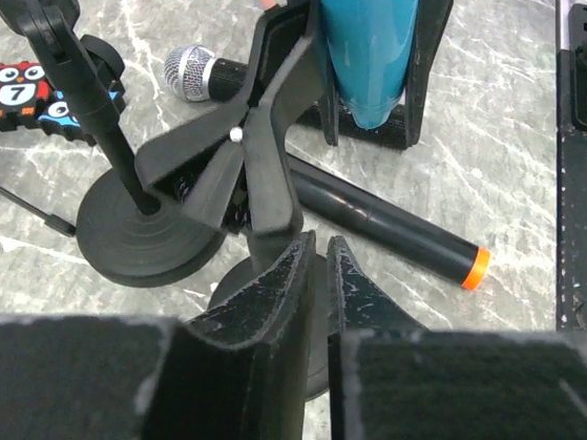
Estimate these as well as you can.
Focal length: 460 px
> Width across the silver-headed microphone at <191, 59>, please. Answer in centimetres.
3.9 centimetres.
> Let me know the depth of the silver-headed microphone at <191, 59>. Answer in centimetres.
39.3 centimetres.
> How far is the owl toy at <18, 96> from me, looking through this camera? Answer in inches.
15.6 inches.
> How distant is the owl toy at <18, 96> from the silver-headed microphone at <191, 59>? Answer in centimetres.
15.8 centimetres.
